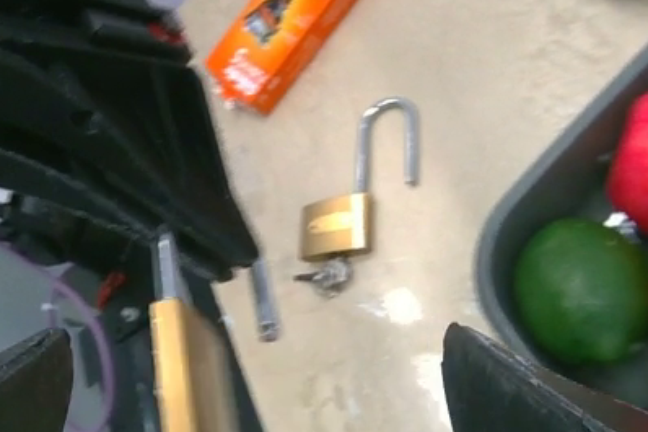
[request] Is 40 cm more than the distance from the fingertips to the fruit tray at pixel (564, 185)?
[reply] yes
[request] Is 15 cm more than the distance from the fingertips to the brass padlock at pixel (339, 222)?
[reply] no
[request] Is 50 cm more than the distance from the fingertips to the padlock shackle at pixel (412, 119)?
[reply] yes
